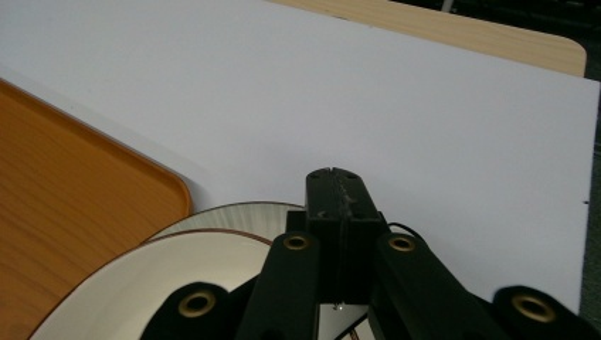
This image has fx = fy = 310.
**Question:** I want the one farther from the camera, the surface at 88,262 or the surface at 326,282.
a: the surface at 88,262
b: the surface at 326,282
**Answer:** a

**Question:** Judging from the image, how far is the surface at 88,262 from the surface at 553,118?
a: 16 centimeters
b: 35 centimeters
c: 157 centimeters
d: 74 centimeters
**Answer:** b

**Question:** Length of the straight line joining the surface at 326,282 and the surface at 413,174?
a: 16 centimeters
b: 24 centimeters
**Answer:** a

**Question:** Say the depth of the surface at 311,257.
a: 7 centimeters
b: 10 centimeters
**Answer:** a

